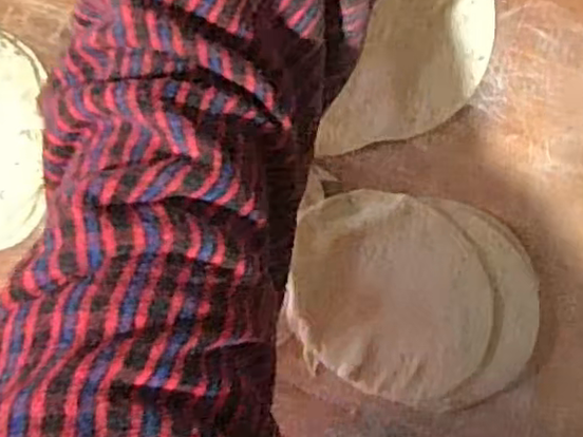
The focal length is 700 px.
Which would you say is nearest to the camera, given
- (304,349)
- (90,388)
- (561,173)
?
(90,388)

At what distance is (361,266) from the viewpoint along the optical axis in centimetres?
50.2

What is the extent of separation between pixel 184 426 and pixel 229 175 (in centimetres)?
8.2

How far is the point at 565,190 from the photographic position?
0.47m

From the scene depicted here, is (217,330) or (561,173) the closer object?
(217,330)

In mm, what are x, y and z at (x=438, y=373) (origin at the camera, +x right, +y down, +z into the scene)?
(107, 113, 492)

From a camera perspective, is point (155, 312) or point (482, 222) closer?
point (155, 312)

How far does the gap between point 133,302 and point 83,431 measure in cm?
3.9

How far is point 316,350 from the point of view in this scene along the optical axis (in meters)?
0.52

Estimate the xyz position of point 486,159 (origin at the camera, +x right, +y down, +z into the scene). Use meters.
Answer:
(0.138, -0.042, 0.482)

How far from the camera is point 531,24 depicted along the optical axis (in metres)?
0.47

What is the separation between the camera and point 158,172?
0.23 meters

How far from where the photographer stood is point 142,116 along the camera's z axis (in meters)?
0.24

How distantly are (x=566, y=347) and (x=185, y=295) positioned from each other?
0.36m

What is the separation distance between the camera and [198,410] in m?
0.20

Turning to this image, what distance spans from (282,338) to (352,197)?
0.393 feet

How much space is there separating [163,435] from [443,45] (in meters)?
0.37

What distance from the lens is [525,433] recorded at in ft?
1.58

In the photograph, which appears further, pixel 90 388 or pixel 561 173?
pixel 561 173

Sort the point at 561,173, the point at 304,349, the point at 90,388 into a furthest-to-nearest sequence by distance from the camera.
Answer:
the point at 304,349 > the point at 561,173 > the point at 90,388

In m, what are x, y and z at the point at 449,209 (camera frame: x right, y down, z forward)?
(0.113, -0.006, 0.488)

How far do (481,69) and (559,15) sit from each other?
0.06 metres

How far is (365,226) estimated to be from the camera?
0.50 m
